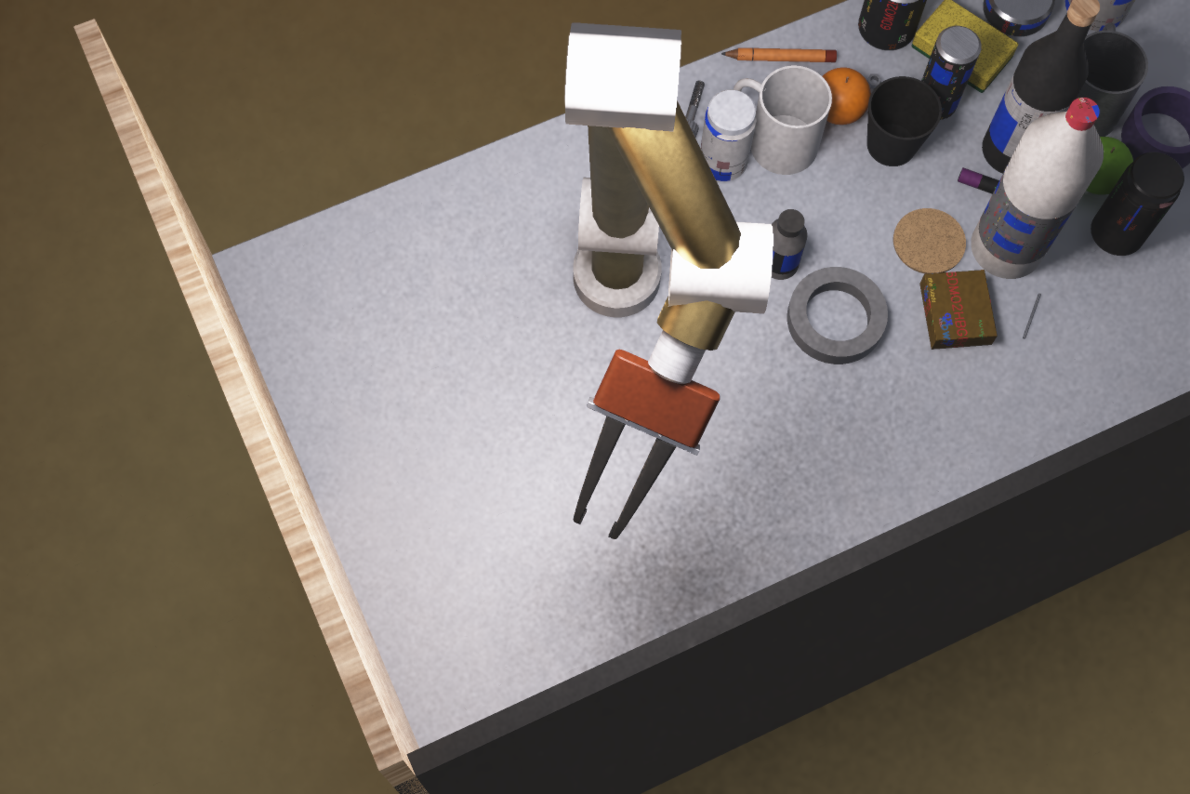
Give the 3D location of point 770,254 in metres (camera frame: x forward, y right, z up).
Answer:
(1.356, 0.152, 0.124)

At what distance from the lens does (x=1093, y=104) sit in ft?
5.25

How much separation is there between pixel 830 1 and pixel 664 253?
3.571 ft

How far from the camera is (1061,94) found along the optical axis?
5.735 ft

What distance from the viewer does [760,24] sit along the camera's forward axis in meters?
2.75

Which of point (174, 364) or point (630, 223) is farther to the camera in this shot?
point (174, 364)

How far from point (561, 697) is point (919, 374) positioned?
2.336ft

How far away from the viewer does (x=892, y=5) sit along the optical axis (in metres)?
1.89

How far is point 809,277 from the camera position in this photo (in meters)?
1.84

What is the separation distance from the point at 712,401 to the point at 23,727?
4.536 feet

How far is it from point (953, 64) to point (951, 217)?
184mm

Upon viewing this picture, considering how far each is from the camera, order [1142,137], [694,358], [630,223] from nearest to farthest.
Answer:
[694,358] → [630,223] → [1142,137]

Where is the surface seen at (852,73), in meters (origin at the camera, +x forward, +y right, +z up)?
(1.901, 0.315, 0.394)

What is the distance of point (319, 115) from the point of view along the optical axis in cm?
267.8

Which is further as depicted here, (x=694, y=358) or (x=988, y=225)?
(x=988, y=225)

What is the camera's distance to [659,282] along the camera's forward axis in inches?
72.47

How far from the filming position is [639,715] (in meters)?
1.55
